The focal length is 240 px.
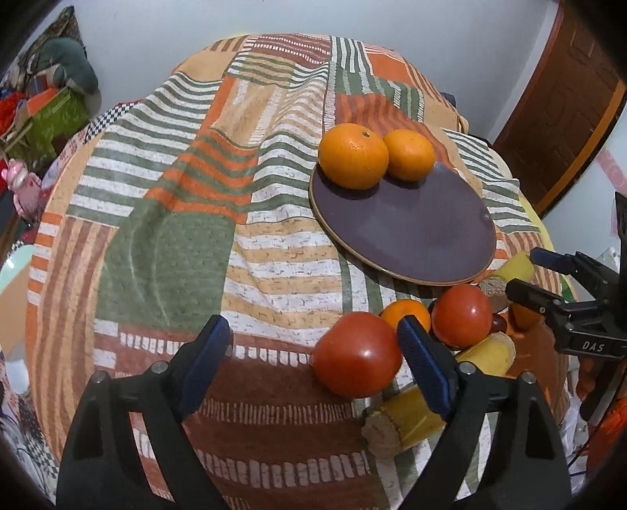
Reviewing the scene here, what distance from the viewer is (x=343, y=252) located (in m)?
0.18

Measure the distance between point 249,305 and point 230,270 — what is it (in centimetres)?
2.7

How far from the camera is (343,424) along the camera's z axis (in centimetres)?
11.3

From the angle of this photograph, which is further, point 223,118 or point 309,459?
point 223,118

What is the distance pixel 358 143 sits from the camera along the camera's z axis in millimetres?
188

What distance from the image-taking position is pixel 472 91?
47.93 inches

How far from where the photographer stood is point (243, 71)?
325 mm

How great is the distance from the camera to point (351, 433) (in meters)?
0.11

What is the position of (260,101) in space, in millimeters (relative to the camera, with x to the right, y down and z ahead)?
(-78, -220, 296)

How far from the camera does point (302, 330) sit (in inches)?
5.90

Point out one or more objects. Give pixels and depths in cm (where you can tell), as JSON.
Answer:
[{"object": "purple plate", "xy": [412, 224], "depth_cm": 21.1}, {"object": "wooden door", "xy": [557, 102]}]

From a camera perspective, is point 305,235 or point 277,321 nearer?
point 277,321

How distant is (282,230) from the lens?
0.19 metres

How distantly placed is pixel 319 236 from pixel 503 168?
1.440 ft

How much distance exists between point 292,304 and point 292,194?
9.5 cm

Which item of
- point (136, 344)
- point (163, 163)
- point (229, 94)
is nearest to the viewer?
point (136, 344)

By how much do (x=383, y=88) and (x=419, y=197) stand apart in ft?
0.96

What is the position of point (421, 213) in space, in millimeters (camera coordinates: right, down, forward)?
(106, -39, 221)
